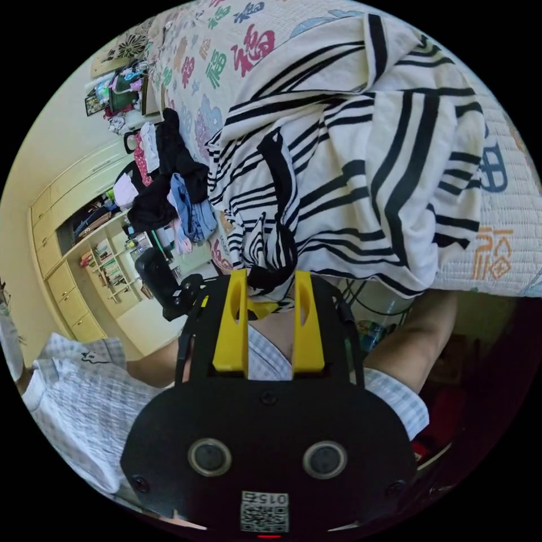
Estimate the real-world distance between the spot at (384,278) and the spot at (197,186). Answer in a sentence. A straight line from the spot at (384,278) to the spot at (197,186) would be 62.6 cm long.
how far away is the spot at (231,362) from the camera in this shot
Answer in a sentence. The distance between the lens and the spot at (231,362) is 6.0 cm.
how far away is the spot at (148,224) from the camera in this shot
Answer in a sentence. The distance from the camera to the spot at (148,224) comes out to 53.3 cm.
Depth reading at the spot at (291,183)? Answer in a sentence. Seen from the camera, the spot at (291,183) lies at a depth of 21.3 cm.
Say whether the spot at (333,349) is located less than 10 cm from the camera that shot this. yes
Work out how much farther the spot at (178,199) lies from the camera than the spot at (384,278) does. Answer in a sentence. How much farther the spot at (178,199) is than the spot at (384,278) from the camera: 35.3 cm.
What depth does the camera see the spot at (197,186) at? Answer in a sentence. Looking through the camera, the spot at (197,186) is about 49.6 cm away.
